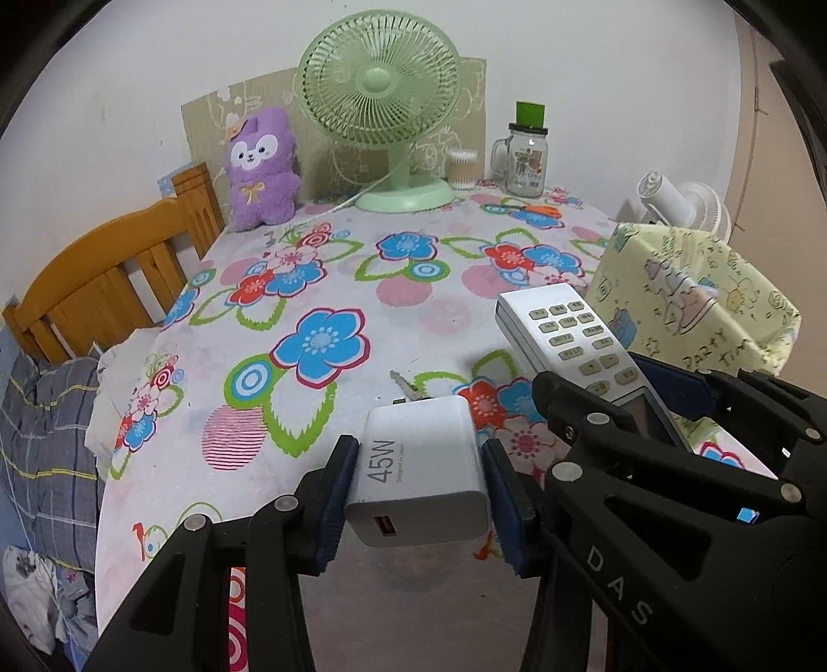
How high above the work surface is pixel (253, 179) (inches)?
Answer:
3 inches.
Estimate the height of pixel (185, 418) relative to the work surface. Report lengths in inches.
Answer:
0 inches.
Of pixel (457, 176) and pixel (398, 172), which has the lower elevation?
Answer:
Pixel (457, 176).
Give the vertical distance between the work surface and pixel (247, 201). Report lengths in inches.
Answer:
2 inches.
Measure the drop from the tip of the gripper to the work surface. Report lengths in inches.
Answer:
2 inches.
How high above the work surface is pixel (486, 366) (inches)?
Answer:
0 inches.
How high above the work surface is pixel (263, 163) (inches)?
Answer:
4 inches.
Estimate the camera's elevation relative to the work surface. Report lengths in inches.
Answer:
7 inches.
